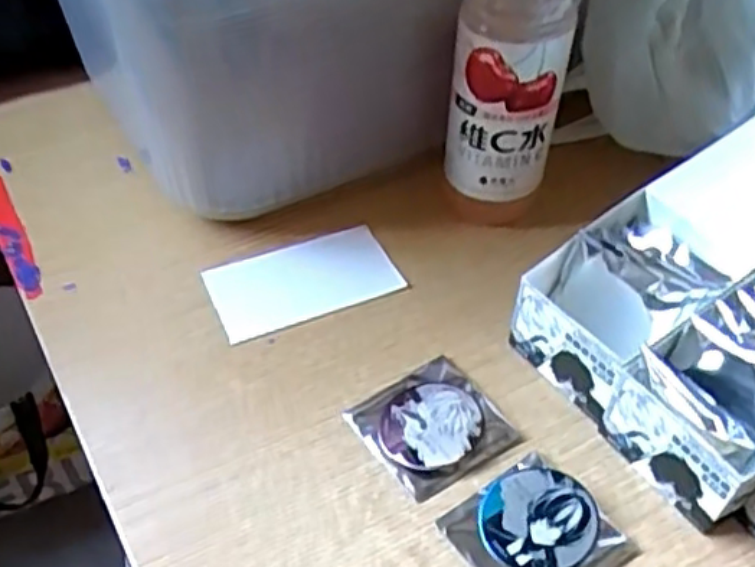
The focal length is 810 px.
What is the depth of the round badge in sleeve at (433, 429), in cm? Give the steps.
Edges: (378, 460), (485, 395)
True size ≈ 6.8 cm
Size in pixels = √((485 - 378)² + (460 - 395)²) = 125 px
Depth = focal length × true size / size in pixels = 810 × 6.8 / 125 = 44.1 cm
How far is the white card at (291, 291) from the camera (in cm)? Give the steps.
Edges: (214, 310), (386, 253)
True size ≈ 11.5 cm
Size in pixels = √((386 - 214)² + (310 - 253)²) = 181 px
Depth = focal length × true size / size in pixels = 810 × 11.5 / 181 = 51.5 cm
